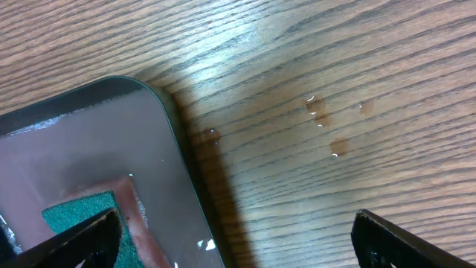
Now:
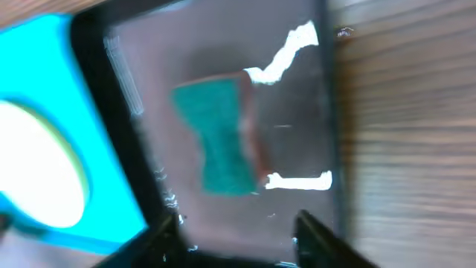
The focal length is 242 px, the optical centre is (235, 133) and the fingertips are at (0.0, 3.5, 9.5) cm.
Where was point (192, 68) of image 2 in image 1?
[71, 179]
